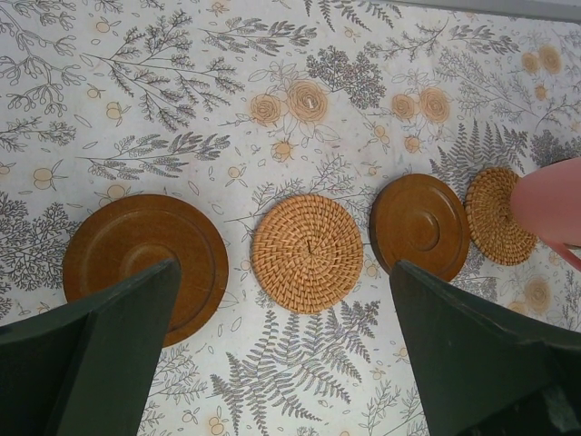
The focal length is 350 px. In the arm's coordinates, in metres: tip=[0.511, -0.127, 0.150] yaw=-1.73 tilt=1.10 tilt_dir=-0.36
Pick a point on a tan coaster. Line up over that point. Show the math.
Tan coaster: pixel (307, 247)
Going straight down, the gripper lands at: (227, 276)
Offset right in the picture ≈ 0.066 m
Offset up in the picture ≈ 0.025 m
Picture right, in the arm's axes = (cos(yaw), sin(yaw)) = (cos(-1.73), sin(-1.73)) = (-0.159, -0.987)
Picture up, in the arm's axes = (-sin(yaw), cos(yaw)) = (0.987, -0.159)
Move = offset right · picture right + offset up · picture up = 0.066 · (-0.159, -0.987) + 0.025 · (0.987, -0.159) = (0.014, -0.069) m
Target = tip + move = (0.511, -0.127) + (0.014, -0.069) = (0.525, -0.196) m
Distance to move = √(0.014² + (-0.069)²) = 0.070 m
Lined up to begin with (within 0.02 m)? 0.070 ≥ 0.02, so no
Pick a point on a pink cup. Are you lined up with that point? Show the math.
Pink cup: pixel (546, 199)
Going straight down, the gripper lands at: (227, 276)
Offset right in the picture ≈ 0.261 m
Offset up in the picture ≈ 0.066 m
Picture right, in the arm's axes = (cos(yaw), sin(yaw)) = (cos(-1.73), sin(-1.73)) = (-0.159, -0.987)
Picture up, in the arm's axes = (-sin(yaw), cos(yaw)) = (0.987, -0.159)
Move = offset right · picture right + offset up · picture up = 0.261 · (-0.159, -0.987) + 0.066 · (0.987, -0.159) = (0.024, -0.268) m
Target = tip + move = (0.511, -0.127) + (0.024, -0.268) = (0.535, -0.395) m
Distance to move = √(0.024² + (-0.268)²) = 0.269 m
Lined up (within 0.02 m)? 0.269 ≥ 0.02, so no
